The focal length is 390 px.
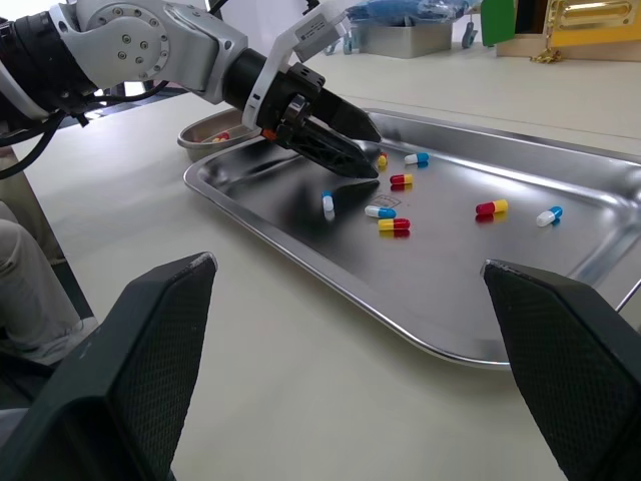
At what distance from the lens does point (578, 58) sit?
0.534 metres

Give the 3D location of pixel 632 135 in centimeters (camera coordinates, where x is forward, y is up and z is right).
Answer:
(30.7, 8.8, 25.6)

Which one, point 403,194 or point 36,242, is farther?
point 36,242

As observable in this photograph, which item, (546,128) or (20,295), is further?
(20,295)

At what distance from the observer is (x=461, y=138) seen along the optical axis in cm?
32.4

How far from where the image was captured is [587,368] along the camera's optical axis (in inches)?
2.53

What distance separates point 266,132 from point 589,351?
28.2 cm

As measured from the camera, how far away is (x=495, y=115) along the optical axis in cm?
39.2

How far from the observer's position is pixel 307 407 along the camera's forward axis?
152mm

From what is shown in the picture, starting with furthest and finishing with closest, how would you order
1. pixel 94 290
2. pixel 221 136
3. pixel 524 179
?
1. pixel 221 136
2. pixel 524 179
3. pixel 94 290

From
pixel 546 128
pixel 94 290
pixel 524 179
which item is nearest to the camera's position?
pixel 94 290

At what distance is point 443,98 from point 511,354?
44.8 cm

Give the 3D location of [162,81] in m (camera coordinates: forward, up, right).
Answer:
(0.324, 0.136, -0.130)

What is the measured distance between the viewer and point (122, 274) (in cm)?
25.2

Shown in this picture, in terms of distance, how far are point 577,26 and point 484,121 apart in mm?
261

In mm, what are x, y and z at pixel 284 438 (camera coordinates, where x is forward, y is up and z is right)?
(142, -71, -12)

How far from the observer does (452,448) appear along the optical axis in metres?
0.129

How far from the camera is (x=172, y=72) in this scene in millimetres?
298

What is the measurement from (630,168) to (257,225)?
0.232m

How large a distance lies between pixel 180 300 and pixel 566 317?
0.073 m

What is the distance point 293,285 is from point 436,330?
9.0 cm

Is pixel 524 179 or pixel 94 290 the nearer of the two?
pixel 94 290

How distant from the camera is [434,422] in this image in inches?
5.45
